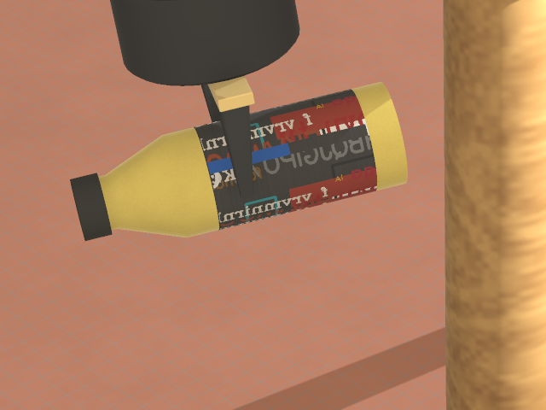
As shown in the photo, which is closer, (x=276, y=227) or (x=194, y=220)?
(x=194, y=220)

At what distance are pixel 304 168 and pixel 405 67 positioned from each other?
41.9cm

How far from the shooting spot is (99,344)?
1.180 metres

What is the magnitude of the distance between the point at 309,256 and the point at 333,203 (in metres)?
0.061

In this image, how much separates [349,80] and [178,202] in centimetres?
41.7

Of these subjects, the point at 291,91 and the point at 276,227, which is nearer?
the point at 276,227

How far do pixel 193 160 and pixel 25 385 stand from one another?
179 millimetres

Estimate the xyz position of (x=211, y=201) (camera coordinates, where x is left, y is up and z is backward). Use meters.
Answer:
(0.029, 0.002, -1.043)

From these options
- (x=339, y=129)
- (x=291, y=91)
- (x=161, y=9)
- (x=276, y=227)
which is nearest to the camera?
(x=161, y=9)

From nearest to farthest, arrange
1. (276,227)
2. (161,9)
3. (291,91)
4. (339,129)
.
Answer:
(161,9), (339,129), (276,227), (291,91)

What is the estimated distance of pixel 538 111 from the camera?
514mm

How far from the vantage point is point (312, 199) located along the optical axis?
105.8 centimetres

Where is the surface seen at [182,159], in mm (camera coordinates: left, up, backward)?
(42, 21, -1042)

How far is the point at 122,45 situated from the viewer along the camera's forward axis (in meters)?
1.018

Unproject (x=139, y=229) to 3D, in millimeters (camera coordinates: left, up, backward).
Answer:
(63, -11, -1056)

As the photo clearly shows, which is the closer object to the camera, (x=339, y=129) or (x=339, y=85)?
(x=339, y=129)

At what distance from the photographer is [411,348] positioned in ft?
3.817

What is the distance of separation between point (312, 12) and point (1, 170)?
285mm

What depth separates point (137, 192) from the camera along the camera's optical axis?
1.045 meters

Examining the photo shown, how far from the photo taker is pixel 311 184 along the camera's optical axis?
1.050m

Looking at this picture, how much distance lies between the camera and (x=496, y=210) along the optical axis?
52.5 cm

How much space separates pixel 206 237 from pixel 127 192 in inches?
9.09

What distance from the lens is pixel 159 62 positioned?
1000mm
